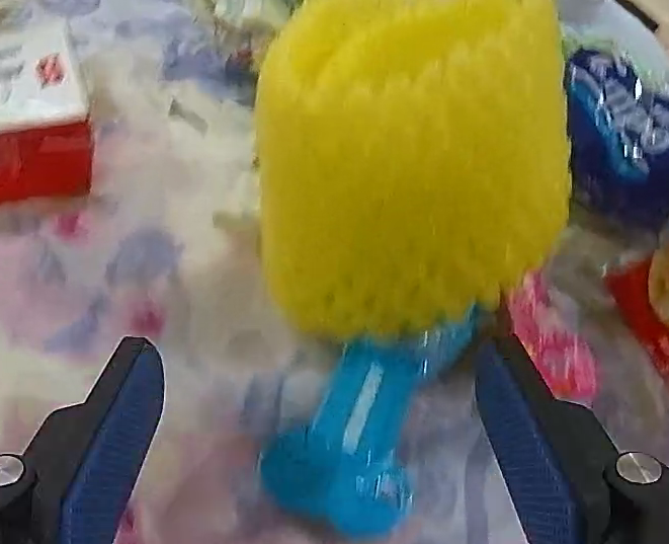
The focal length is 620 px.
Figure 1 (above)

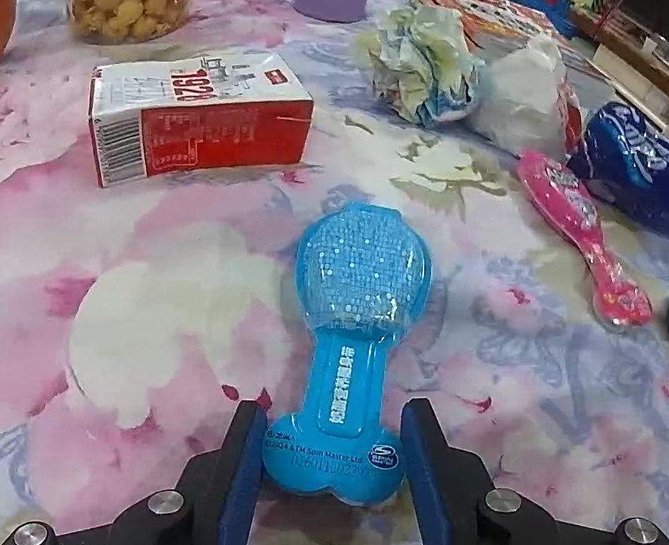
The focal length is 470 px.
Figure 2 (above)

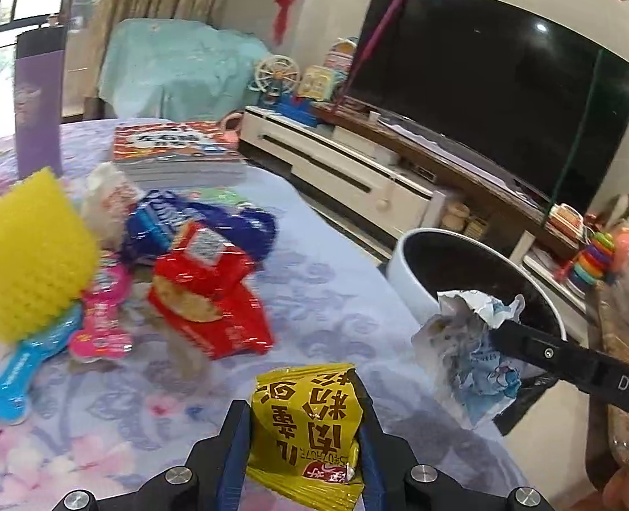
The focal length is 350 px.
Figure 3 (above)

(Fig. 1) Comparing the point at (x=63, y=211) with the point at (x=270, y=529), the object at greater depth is the point at (x=63, y=211).
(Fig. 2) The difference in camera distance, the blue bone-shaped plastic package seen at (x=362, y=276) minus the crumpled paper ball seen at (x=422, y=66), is -83 mm.
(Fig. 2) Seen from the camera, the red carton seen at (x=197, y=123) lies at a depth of 161 mm.
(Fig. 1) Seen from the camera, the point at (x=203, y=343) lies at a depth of 157 mm.
